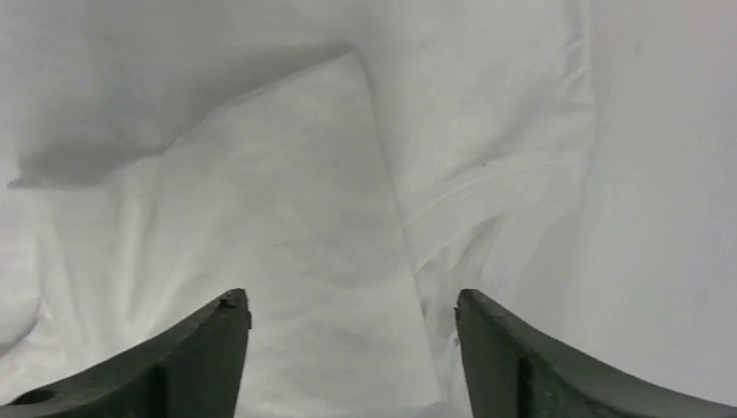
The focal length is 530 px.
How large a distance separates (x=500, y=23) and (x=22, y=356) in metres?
0.245

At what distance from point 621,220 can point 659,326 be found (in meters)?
0.089

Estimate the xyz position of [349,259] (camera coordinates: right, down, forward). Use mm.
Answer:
(-9, 23, 242)

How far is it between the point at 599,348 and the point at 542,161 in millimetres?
133

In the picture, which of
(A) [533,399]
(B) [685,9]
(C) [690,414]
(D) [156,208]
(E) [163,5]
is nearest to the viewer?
(C) [690,414]

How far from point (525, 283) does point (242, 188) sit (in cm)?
15.5

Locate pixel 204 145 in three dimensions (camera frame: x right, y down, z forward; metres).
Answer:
(-0.064, -0.025, 0.206)

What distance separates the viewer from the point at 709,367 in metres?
0.350

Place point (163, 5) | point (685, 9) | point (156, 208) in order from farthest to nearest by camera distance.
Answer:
point (685, 9) → point (156, 208) → point (163, 5)

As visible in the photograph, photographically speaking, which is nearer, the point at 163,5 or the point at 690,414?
the point at 690,414

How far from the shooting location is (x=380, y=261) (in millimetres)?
247

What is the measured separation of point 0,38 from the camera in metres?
0.175

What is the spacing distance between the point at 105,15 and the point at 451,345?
0.217 meters

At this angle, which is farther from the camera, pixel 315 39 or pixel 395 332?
pixel 395 332

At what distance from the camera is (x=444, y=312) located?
0.880ft

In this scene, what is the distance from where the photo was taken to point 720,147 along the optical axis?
0.925 ft

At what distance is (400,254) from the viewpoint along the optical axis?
9.78 inches

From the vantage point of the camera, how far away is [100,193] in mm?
201

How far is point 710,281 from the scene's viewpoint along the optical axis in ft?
1.044

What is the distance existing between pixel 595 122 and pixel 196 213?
0.616ft

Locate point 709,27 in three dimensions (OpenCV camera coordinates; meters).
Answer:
(0.160, -0.085, 0.253)

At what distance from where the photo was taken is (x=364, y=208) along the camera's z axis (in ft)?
0.771
